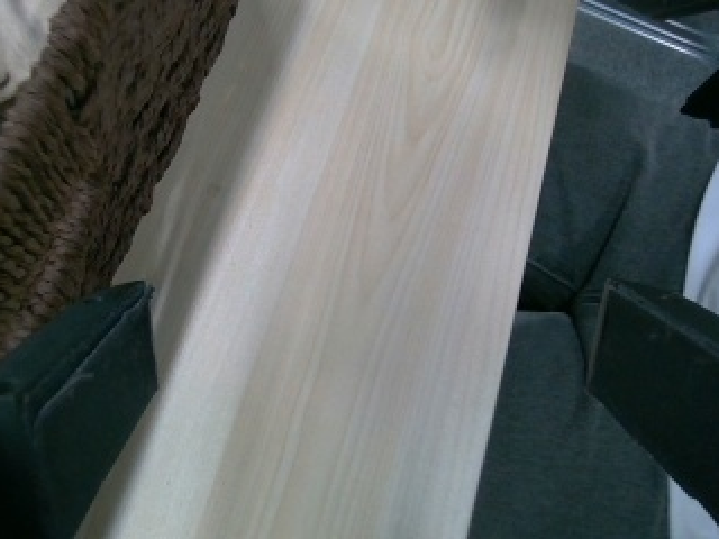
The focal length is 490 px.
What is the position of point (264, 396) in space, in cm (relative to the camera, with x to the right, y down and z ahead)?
(-3.9, 5.1, 19.3)

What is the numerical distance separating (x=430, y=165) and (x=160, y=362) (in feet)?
0.49

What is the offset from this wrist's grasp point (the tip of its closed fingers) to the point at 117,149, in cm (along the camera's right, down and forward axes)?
(-7.4, -4.2, 2.6)

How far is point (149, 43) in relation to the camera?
5.37 inches

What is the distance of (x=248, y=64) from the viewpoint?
0.23 metres

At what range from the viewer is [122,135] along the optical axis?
0.14 meters

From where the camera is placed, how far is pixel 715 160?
13.83 inches

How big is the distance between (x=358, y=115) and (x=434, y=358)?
0.12 m

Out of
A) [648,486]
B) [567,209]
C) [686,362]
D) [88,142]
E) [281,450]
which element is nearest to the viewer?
[686,362]

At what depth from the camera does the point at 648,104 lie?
14.38 inches

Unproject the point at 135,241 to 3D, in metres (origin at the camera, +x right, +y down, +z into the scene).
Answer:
(-0.092, -0.012, 0.193)

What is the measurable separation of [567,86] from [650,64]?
3.172ft

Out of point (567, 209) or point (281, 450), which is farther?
point (567, 209)

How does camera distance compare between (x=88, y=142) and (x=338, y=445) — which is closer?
(x=88, y=142)

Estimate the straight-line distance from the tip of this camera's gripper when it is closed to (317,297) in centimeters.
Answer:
9.7

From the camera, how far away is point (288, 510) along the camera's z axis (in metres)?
0.19

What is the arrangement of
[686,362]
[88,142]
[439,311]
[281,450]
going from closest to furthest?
[686,362] < [88,142] < [281,450] < [439,311]

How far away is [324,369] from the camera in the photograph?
20.2 centimetres

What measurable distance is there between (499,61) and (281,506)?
239 mm

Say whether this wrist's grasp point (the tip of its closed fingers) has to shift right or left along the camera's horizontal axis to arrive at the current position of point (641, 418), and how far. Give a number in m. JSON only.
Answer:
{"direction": "right", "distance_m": 0.045}

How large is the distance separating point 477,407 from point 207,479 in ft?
0.38

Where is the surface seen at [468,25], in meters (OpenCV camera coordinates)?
(0.057, -0.130, 0.262)

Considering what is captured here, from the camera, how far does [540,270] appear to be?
1.195 ft

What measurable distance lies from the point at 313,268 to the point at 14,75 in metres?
0.13

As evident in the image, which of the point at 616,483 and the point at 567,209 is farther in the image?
the point at 567,209

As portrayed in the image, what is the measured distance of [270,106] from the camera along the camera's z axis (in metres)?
0.22

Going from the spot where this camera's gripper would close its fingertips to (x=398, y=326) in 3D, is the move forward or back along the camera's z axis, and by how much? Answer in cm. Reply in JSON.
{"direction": "forward", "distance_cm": 10.1}
